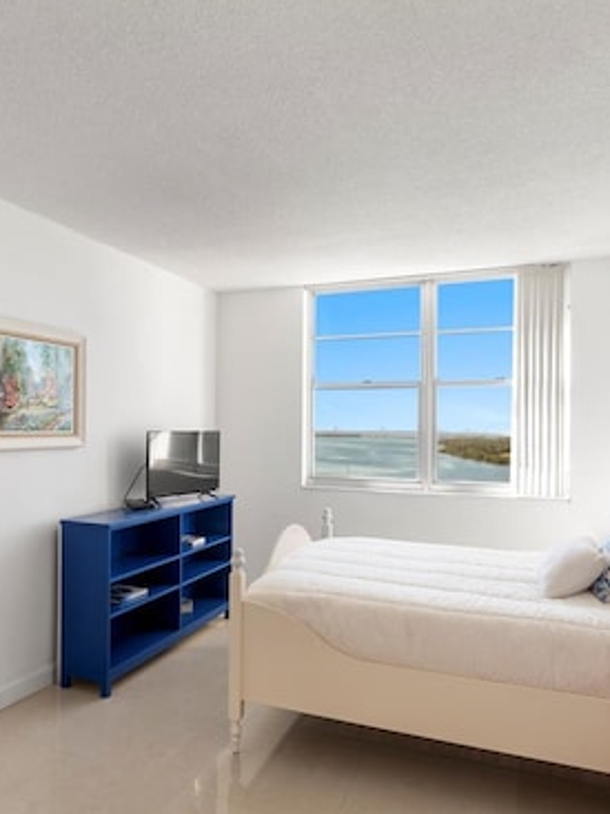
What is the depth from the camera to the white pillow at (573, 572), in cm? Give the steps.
Edge pixels: (542, 568), (606, 568)
Actual size across the view ≈ 24.8 cm
Size in pixels = 606 − 542 = 64 px
Focal length ≈ 690 px
Depth = focal length × actual size / size in pixels = 690 × 24.8 / 64 = 267.4 cm
